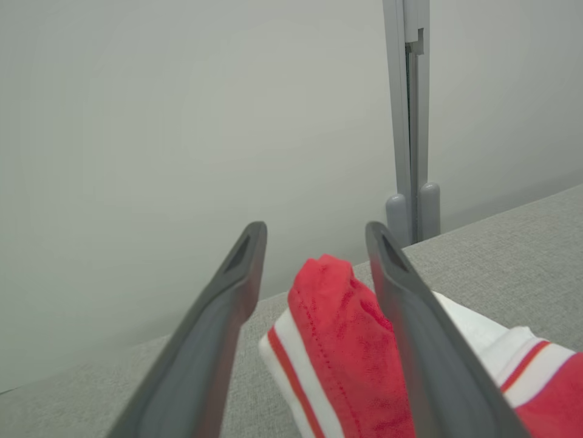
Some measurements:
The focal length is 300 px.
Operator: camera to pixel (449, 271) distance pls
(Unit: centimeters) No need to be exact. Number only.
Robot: 24
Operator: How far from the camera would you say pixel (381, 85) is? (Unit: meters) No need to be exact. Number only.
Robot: 0.41
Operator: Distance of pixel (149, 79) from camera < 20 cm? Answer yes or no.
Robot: no
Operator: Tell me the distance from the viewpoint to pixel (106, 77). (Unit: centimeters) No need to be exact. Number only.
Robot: 37
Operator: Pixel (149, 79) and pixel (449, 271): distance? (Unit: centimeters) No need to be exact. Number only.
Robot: 40
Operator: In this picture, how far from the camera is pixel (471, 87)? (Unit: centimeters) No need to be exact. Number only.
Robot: 42
